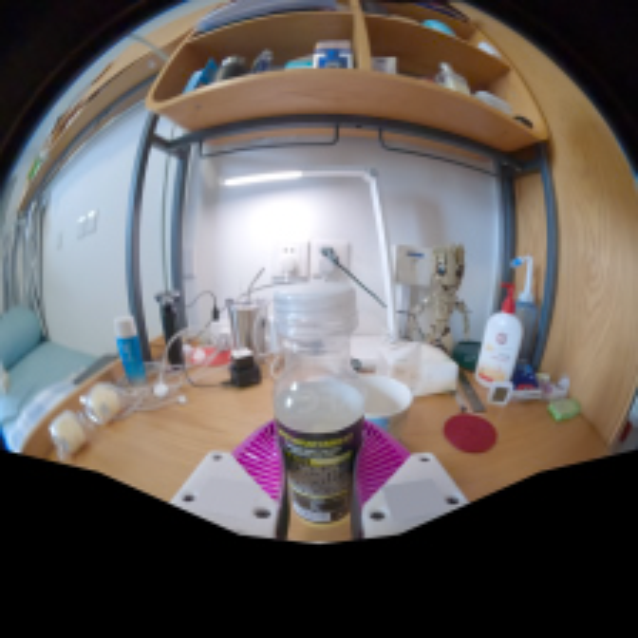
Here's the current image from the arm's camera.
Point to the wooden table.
(172, 434)
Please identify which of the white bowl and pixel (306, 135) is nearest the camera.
The white bowl
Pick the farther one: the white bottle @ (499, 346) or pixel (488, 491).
The white bottle @ (499, 346)
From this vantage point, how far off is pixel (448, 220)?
Around 527 mm
